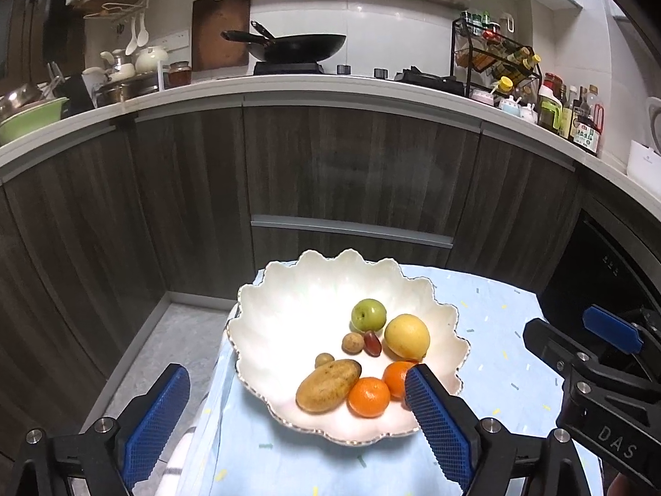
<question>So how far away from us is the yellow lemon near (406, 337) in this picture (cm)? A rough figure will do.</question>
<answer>Approximately 32 cm.</answer>
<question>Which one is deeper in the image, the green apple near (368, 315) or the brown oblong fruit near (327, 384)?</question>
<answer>The green apple lies farther out.</answer>
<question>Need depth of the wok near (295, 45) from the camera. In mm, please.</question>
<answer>It's about 603 mm away.</answer>
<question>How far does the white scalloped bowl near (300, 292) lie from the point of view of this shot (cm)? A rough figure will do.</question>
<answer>41 cm or so.</answer>
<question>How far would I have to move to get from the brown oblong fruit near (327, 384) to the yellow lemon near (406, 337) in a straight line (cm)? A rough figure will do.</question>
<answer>Looks like 12 cm.</answer>
